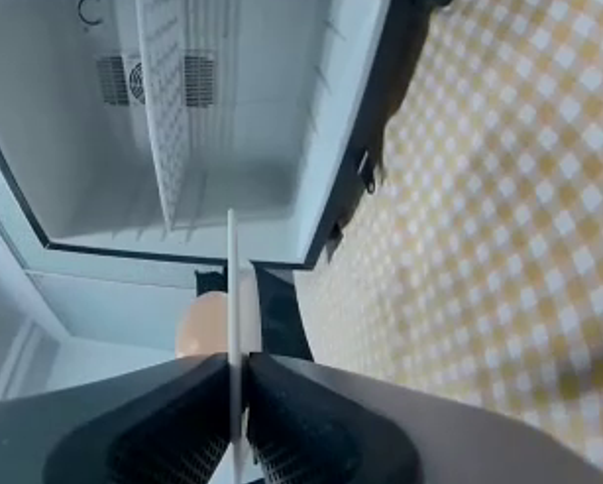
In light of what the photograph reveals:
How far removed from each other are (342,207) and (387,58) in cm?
19.0

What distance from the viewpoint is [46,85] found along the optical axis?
28.1cm

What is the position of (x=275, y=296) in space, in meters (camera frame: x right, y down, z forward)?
(-0.103, 0.226, 1.236)

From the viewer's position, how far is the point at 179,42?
1.158 feet

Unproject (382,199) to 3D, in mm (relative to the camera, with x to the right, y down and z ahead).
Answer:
(88, -45, 323)

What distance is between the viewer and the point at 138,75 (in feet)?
1.252

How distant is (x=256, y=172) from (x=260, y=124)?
0.308ft

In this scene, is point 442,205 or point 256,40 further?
point 256,40

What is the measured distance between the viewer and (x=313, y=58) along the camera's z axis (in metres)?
0.383

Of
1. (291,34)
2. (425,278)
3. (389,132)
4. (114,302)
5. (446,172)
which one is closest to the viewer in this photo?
(446,172)

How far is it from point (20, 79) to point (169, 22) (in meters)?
0.208

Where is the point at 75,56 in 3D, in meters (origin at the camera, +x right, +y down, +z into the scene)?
(-0.341, -0.288, 0.323)

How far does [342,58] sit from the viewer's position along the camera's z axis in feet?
0.934

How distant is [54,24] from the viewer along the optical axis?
25.7 cm

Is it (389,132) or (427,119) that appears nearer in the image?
(427,119)

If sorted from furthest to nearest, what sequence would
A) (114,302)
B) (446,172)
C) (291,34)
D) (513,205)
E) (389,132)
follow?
(114,302) > (291,34) > (389,132) > (446,172) > (513,205)

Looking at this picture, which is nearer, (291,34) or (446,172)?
(446,172)

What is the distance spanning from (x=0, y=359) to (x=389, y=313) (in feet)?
11.106

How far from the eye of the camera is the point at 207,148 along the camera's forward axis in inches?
20.21

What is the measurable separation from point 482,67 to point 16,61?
1.565ft

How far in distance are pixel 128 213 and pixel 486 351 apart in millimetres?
489

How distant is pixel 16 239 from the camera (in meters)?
1.328

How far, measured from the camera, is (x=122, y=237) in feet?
1.341
